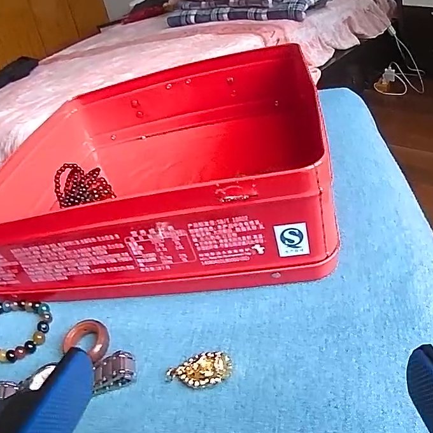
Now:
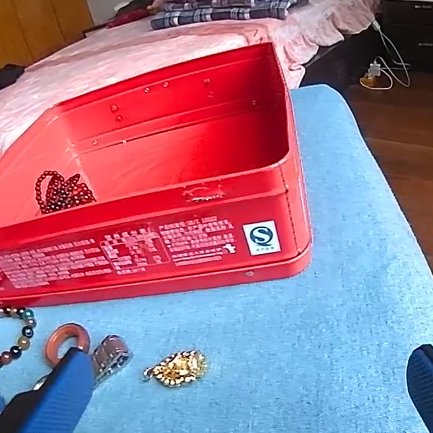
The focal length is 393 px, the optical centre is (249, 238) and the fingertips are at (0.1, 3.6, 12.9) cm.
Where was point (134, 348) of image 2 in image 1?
[155, 347]
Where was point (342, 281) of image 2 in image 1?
[368, 285]
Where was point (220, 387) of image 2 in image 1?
[245, 389]
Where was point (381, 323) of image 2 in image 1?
[408, 329]
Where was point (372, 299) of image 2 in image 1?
[399, 305]
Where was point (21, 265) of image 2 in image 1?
[40, 259]
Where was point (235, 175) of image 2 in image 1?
[269, 175]
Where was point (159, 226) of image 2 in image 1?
[188, 224]
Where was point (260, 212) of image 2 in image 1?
[292, 214]
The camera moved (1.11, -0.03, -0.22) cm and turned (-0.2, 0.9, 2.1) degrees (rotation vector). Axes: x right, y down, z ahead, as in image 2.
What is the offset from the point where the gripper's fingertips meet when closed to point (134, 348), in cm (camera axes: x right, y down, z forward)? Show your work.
Same point in image 1: (155, 347)
Lens distortion: too large to triangulate
Depth by eye ≈ 19.3 cm
Right of the camera ≈ -6.0 cm
Down from the camera ≈ 5.7 cm
Offset = (right, down, depth) - fingertips = (-6.0, 5.7, 19.3) - (0.1, 3.6, 12.9) = (-6.1, 2.1, 6.4) cm
Between the fingers? no
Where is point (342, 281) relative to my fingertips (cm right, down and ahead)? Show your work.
Same point in image 1: (368, 285)
Lens distortion: too large to triangulate
Depth by eye ≈ 19.7 cm
Right of the camera = (x - centre x) * depth / focal length = (342 - 249) * 19.7 / 393 = 4.7 cm
Down from the camera = (y - centre y) * depth / focal length = (281 - 238) * 19.7 / 393 = 2.2 cm
Offset = (right, down, depth) - fingertips = (4.7, 2.2, 19.7) - (0.1, 3.6, 12.9) = (4.6, -1.4, 6.8) cm
Between the fingers? no
